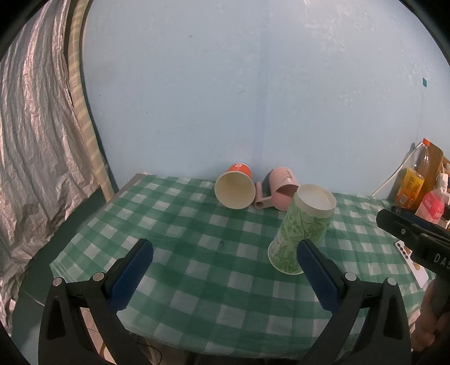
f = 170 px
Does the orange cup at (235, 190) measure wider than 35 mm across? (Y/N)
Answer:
Y
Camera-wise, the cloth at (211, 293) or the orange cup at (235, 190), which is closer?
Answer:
the cloth
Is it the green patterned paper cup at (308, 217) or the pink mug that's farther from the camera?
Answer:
the pink mug
